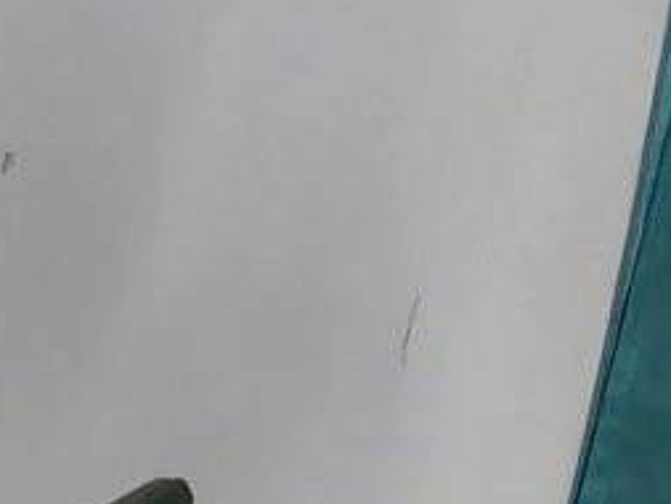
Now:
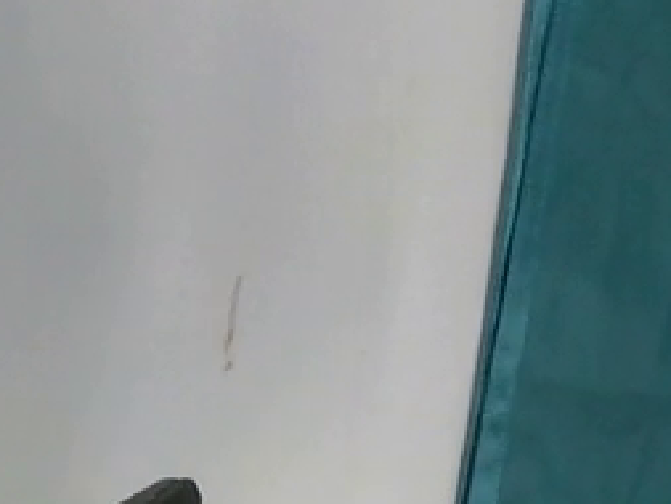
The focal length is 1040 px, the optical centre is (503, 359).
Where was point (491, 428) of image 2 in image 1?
[603, 439]
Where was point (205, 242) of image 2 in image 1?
[396, 265]
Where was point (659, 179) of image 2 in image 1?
out of view
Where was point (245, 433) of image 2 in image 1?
[409, 414]
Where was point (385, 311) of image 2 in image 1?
[526, 335]
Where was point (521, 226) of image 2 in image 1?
[637, 282]
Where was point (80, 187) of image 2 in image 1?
[312, 214]
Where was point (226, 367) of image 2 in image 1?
[401, 361]
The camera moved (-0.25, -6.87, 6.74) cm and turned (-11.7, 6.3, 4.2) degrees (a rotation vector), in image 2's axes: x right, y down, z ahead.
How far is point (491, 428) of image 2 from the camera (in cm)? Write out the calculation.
Match in image 1: (603, 439)
Lens distortion: small
With the camera's turn undone = (603, 439) rotated by (11.7, -6.3, -4.2) degrees = (486, 222)
Disparity in y = 222 - 428 = -206 px
Pixels from centre = 222 - 359 = -137 px
Depth = (focal length × move down - pixels from centre × move ahead) / disparity = (1040 × (-6.87) - (-137) × 6.74) / (-206) = (-7144.8 - (-923.38)) / (-206) = -6221.42 / (-206) = 30.2 cm
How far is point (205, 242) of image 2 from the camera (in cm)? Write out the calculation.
Match in image 1: (396, 265)
Lens distortion: small
With the camera's turn undone = (396, 265) rotated by (11.7, -6.3, -4.2) degrees = (256, 53)
Disparity in y = 53 - 242 = -189 px
Pixels from centre = 53 - 359 = -306 px
Depth = (focal length × move down - pixels from centre × move ahead) / disparity = (1040 × (-6.87) - (-306) × 6.74) / (-189) = (-7144.8 - (-2062.44)) / (-189) = -5082.36 / (-189) = 26.9 cm
